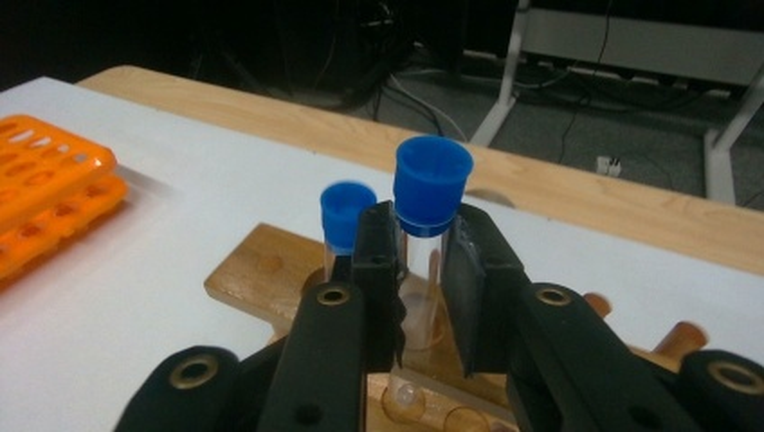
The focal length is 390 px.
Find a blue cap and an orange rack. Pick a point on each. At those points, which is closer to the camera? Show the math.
Blue cap: pixel (427, 213), depth ≈ 7.8 cm
Orange rack: pixel (62, 188), depth ≈ 25.1 cm
Comparison: 7.8 < 25.1
Closer: blue cap
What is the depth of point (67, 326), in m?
0.227
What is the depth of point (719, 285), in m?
0.239
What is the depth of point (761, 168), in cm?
132.7
